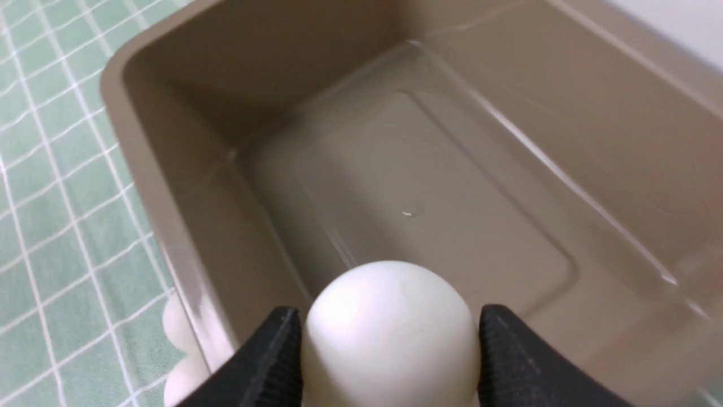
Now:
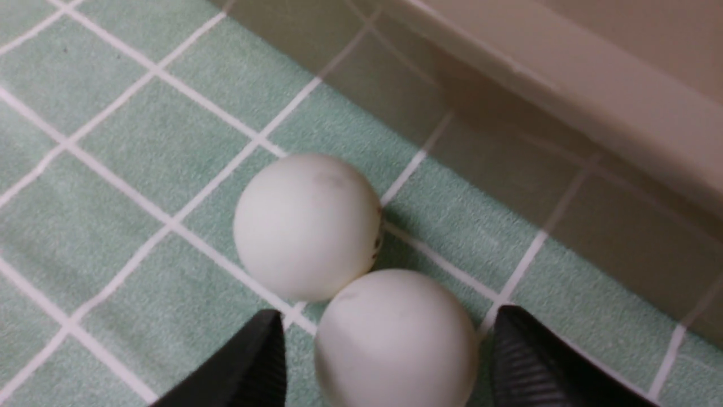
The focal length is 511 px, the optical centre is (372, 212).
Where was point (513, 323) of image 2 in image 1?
on the gripper
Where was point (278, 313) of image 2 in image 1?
on the gripper
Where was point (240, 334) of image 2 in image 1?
on the gripper
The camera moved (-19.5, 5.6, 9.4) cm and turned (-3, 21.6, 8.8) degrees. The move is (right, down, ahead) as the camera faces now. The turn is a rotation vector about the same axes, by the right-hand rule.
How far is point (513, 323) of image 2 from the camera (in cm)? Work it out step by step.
In image 1: it moves with the camera, so can't triangulate
Depth by eye: about 10.4 cm
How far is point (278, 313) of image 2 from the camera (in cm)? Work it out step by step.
In image 1: it moves with the camera, so can't triangulate
Depth by eye: about 11.3 cm
